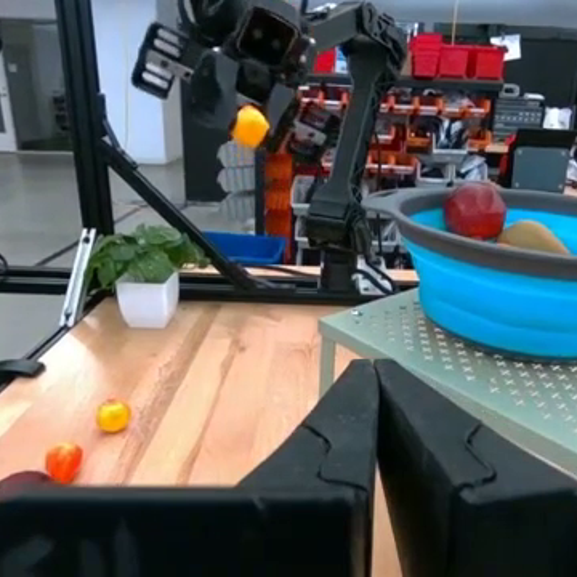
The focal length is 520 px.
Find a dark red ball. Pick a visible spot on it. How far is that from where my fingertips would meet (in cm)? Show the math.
Where the fingertips would meet: pixel (370, 379), depth ≈ 10.9 cm
Dark red ball: pixel (475, 207), depth ≈ 39.6 cm
Forward = object depth − fingertip depth = 39.6 − 10.9 = 28.7 cm
Right of the fingertips ≈ 10.8 cm
Down from the fingertips ≈ -8.3 cm
Straight-line distance = √(forward² + right² + down²) = √(28.7² + 10.8² + (-8.3)²) = 31.8 cm
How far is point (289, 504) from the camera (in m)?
0.034
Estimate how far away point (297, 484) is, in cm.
5.7
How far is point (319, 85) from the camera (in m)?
2.273
